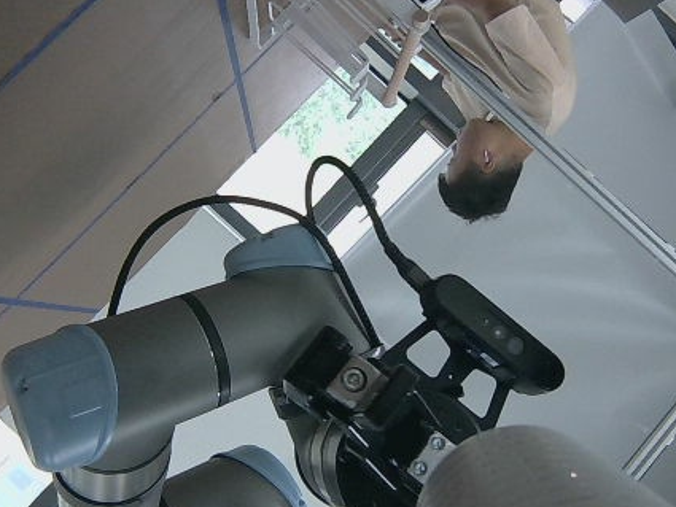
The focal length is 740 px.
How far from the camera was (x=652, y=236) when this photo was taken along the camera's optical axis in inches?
54.30

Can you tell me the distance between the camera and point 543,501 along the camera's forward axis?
0.16m

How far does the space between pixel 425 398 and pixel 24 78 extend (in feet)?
1.28

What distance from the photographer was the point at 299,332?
496 mm

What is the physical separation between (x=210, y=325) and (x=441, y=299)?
0.15 metres

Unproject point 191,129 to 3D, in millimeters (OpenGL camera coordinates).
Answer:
(-189, 161, -975)

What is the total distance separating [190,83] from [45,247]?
25.2 centimetres

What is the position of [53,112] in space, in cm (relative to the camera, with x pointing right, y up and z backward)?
(-24.2, 12.0, -64.5)

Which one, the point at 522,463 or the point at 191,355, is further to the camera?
the point at 191,355

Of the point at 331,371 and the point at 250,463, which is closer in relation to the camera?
the point at 331,371

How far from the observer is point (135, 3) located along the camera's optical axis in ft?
2.04

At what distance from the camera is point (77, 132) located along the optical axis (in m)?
0.71

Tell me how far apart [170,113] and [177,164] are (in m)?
0.17

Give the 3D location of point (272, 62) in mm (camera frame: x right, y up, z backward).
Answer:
(-91, 268, -1050)

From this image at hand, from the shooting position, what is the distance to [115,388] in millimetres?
426

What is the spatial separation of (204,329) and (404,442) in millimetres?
145

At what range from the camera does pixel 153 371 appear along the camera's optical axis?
44.0 centimetres

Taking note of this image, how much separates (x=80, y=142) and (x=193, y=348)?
0.36 metres

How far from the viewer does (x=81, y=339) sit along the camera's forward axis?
43.2cm

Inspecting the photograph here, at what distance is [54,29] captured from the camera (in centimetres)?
55.3

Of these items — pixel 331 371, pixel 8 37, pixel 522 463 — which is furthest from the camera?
pixel 8 37

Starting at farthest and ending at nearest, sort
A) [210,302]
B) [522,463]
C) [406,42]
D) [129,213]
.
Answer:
[129,213]
[406,42]
[210,302]
[522,463]
